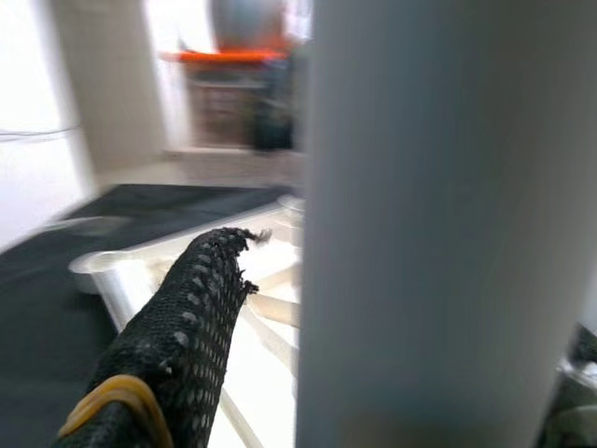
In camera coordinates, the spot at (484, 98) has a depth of 1.9 inches.
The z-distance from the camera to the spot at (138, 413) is 2.3 inches.
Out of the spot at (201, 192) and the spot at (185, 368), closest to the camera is the spot at (185, 368).
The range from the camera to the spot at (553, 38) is 1.8 inches.
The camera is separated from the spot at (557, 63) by 1.9 inches.
